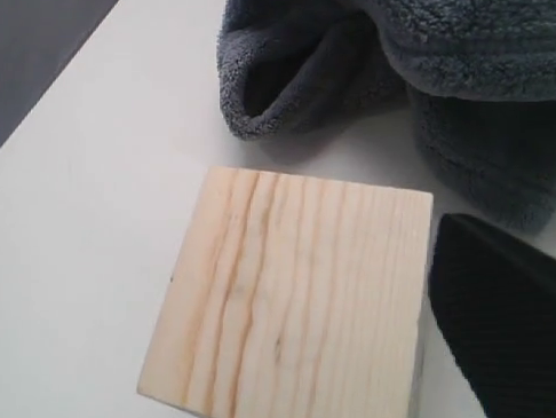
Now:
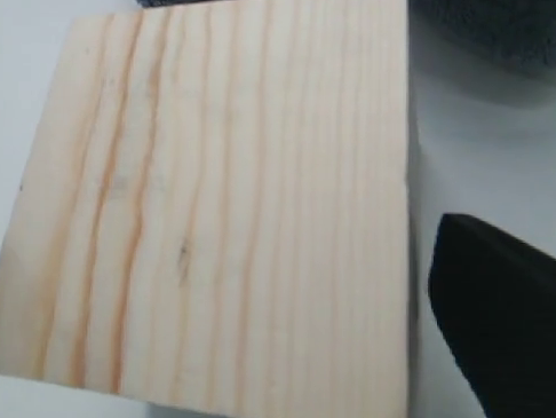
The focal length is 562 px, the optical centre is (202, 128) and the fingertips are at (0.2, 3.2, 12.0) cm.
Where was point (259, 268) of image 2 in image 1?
[324, 363]
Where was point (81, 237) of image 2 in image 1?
[212, 320]
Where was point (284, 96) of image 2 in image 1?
[347, 252]
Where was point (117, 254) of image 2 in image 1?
[235, 336]
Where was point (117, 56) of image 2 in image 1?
[240, 200]
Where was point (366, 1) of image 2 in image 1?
[407, 201]
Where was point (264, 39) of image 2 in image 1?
[337, 210]
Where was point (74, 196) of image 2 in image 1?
[208, 292]
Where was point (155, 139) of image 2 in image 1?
[263, 264]
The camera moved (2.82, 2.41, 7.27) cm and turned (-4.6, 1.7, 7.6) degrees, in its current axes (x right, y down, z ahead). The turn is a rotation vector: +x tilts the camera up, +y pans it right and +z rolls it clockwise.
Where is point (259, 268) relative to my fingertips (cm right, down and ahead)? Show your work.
Match in image 1: (324, 363)
Lens distortion: small
With the camera's turn undone = (324, 363) rotated by (4.6, -1.7, -7.6) degrees = (329, 294)
Shift in x = 329 − 259 = 70 px
Pixels from centre = 329 − 202 = 127 px
Depth = (focal length × move right − pixels from centre × move ahead) / shift = (562 × 2.82 − 127 × 7.27) / 70 = (1584.84 − 923.29) / 70 = 661.55 / 70 = 9.5 cm
Right of the camera = (x − centre x) × depth / focal length = (259 − 202) × 9.5 / 562 = 1.0 cm
Down from the camera = (y − centre y) × depth / focal length = (268 − 128) × 9.5 / 562 = 2.4 cm
Offset = (right, down, depth) − fingertips = (1.0, 2.4, 9.5) − (0.2, 3.2, 12.0) = (0.8, -0.8, -2.5) cm
Between the fingers? maybe
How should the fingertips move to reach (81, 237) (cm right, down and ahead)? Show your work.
Match in image 1: (212, 320)
Lens distortion: small
With the camera's turn undone = (212, 320) rotated by (4.6, -1.7, -7.6) degrees = (217, 269)
Shift in x = 217 − 81 = 136 px
Pixels from centre = 217 − 202 = 15 px
Depth = (focal length × move right − pixels from centre × move ahead) / shift = (562 × 2.82 − 15 × 7.27) / 136 = (1584.84 − 109.05) / 136 = 1475.79 / 136 = 10.9 cm
Right of the camera = (x − centre x) × depth / focal length = (81 − 202) × 10.9 / 562 = -2.3 cm
Down from the camera = (y − centre y) × depth / focal length = (237 − 128) × 10.9 / 562 = 2.1 cm
Offset = (right, down, depth) − fingertips = (-2.3, 2.1, 10.9) − (0.2, 3.2, 12.0) = (-2.5, -1.1, -1.1) cm
Between the fingers? maybe
